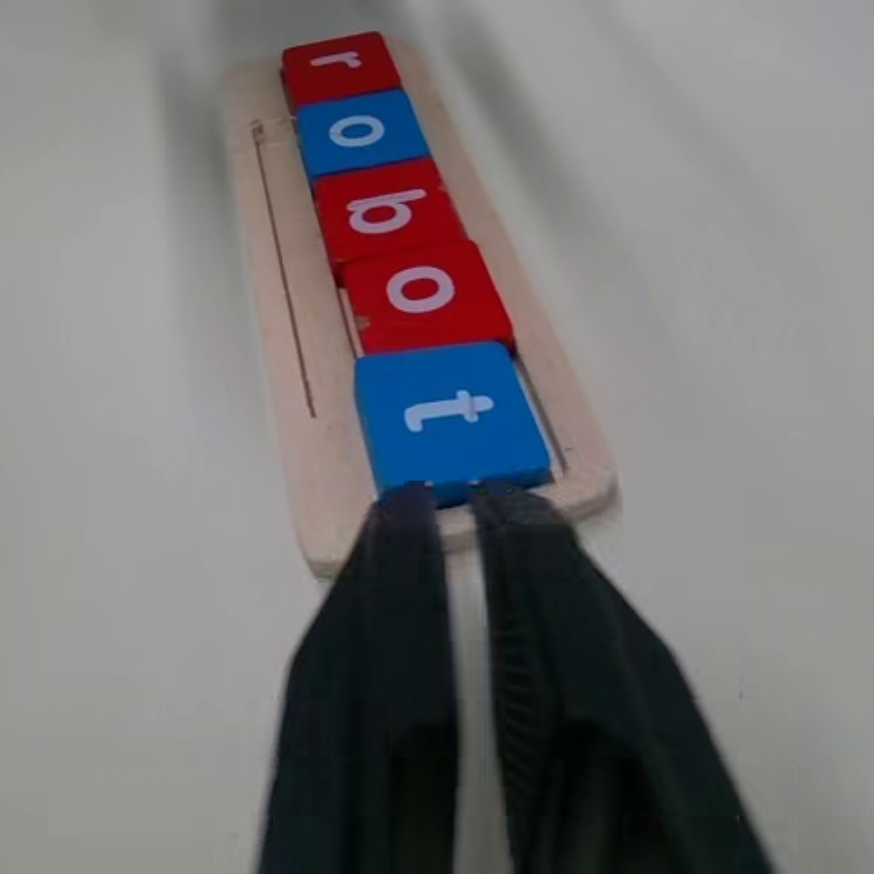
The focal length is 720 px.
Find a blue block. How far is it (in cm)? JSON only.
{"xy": [448, 423], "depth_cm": 11.9}
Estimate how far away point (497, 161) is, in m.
0.179
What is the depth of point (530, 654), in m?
0.066
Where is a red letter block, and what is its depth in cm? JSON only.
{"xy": [396, 208], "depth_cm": 15.5}
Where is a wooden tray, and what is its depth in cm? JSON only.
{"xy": [303, 310], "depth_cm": 14.6}
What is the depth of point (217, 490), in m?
0.131
